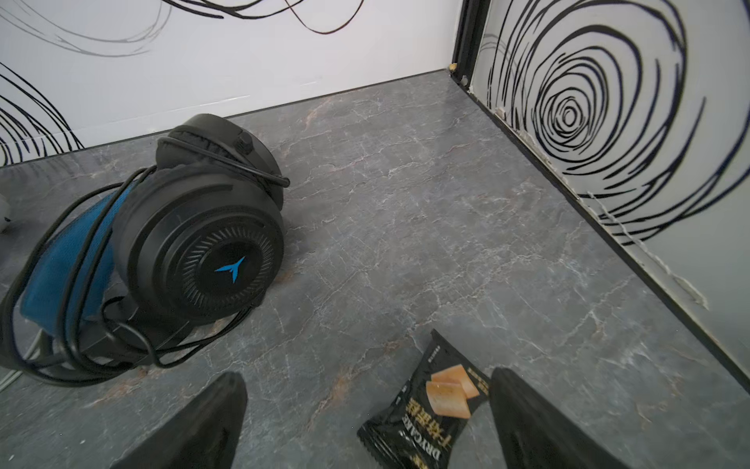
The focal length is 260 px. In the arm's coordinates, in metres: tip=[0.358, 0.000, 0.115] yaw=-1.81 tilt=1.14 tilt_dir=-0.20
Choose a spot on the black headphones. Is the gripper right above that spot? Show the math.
Black headphones: at (186, 230)
Spot straight below the gripper: (376, 415)
Error right in the image ≈ -0.099 m
Error up in the image ≈ 0.074 m
Image right, in the arm's axes = (cos(yaw), sin(yaw)) = (cos(-1.81), sin(-1.81)) = (-0.237, -0.972)
Image up, in the arm's axes = (-sin(yaw), cos(yaw)) = (0.972, -0.237)
Move = error right * image right + error up * image up = -0.099 * (-0.237, -0.972) + 0.074 * (0.972, -0.237) = (0.095, 0.079) m
Goal = tip + move = (0.358, 0.000) + (0.095, 0.079) = (0.453, 0.079) m
Distance to move = sqrt(0.095^2 + 0.079^2) = 0.124 m
Lined up (within 0.02 m)? 0.124 >= 0.02, so no
